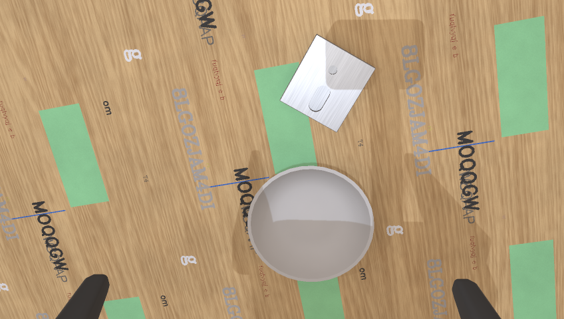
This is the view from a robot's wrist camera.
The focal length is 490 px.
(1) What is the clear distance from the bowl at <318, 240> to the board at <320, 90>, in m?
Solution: ~0.032 metres.
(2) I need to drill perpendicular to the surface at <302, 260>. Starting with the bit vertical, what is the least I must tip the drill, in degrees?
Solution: ~40 deg.
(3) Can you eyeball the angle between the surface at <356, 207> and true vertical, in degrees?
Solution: ~47 deg.
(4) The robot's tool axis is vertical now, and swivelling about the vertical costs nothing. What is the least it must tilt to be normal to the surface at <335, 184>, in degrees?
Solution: ~39 deg.
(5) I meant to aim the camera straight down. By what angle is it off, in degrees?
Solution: ~17 deg.
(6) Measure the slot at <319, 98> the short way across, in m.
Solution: ~0.012 metres.
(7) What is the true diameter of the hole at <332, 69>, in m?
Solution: ~0.007 metres.
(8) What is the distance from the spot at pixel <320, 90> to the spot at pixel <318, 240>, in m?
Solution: ~0.139 metres.
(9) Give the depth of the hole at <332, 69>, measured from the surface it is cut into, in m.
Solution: ~0.004 metres.
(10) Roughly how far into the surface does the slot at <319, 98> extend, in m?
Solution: ~0.005 metres.
